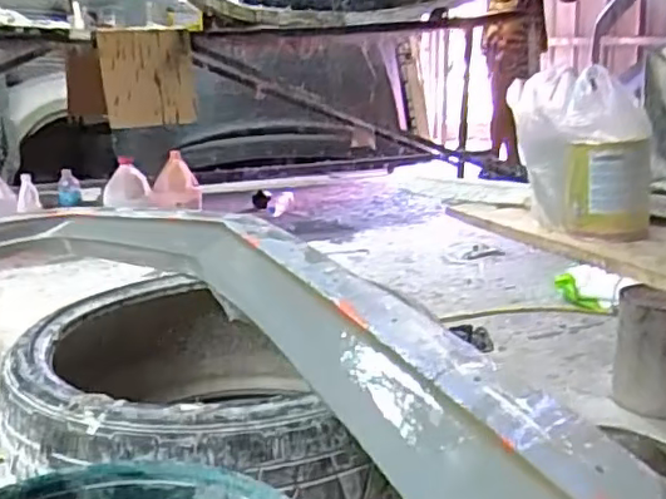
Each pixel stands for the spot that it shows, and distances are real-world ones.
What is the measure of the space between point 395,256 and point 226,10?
1.160 metres

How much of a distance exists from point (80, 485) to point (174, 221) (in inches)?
30.43

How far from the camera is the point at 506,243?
7.815 feet

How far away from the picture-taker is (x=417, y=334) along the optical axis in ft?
2.414

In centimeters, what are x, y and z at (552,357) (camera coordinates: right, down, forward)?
(49.8, 24.6, 164.4)

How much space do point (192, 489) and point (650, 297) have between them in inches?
40.82

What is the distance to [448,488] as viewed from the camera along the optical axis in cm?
55.6

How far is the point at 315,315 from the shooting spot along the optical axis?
0.841m

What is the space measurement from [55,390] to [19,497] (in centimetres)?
31.9

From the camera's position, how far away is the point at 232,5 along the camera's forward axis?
2732 millimetres

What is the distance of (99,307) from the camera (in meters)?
1.193

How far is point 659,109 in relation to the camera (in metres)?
1.303

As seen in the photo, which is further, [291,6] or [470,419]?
[291,6]

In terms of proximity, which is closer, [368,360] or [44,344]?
[368,360]

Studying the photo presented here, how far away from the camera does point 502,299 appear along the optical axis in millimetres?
1998

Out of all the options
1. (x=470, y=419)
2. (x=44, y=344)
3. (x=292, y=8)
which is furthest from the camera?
(x=292, y=8)

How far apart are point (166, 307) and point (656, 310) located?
34.50 inches

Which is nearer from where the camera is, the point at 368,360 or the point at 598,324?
the point at 368,360

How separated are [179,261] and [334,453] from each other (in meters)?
0.581

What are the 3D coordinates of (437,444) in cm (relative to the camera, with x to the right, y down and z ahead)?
(8.6, 16.1, 59.7)

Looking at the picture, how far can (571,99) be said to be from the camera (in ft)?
3.155

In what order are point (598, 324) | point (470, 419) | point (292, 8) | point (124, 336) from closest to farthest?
point (470, 419) → point (124, 336) → point (598, 324) → point (292, 8)

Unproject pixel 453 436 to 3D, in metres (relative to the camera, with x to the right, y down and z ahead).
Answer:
(0.099, 0.154, 0.594)
